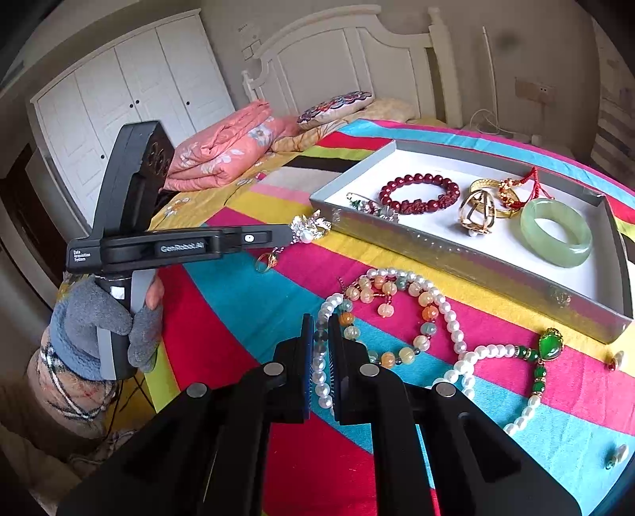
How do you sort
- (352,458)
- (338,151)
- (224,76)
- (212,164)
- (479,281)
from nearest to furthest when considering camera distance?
(352,458)
(479,281)
(338,151)
(212,164)
(224,76)

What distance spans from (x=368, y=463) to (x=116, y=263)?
179 mm

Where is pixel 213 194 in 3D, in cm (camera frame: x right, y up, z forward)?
(-45.4, 29.1, 95.9)

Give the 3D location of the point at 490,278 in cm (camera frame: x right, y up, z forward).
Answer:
(11.0, -1.0, 13.0)

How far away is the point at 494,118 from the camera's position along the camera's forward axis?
658 millimetres

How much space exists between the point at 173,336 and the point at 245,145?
102.2cm

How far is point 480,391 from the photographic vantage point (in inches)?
3.82

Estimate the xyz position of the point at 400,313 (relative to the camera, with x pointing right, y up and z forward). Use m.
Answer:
(0.052, -0.033, 0.149)

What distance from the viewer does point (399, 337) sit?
0.453 feet

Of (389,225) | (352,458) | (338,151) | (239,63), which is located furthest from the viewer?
(239,63)

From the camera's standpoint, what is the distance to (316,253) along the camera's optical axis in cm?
21.6

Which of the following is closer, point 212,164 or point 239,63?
point 212,164

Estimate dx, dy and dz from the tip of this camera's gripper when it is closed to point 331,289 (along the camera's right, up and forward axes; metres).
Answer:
(0.008, 0.016, 0.052)

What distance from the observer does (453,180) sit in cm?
23.6

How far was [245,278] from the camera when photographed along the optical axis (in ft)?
0.724

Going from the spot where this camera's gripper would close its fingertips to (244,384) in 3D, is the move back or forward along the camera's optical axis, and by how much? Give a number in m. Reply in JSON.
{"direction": "back", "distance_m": 0.061}

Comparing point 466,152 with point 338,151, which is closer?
point 466,152

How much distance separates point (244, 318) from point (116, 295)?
0.109 meters

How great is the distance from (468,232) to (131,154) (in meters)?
0.258

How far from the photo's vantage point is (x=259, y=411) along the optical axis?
58 millimetres

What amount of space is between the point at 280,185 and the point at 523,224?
319 mm

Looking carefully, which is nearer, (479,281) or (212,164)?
(479,281)

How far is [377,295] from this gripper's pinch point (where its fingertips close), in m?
0.050

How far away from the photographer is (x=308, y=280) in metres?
0.196

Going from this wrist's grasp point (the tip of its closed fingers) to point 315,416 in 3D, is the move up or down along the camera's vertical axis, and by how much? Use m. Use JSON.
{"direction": "down", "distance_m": 0.049}

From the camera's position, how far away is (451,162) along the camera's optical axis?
0.249m

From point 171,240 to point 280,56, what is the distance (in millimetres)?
1639
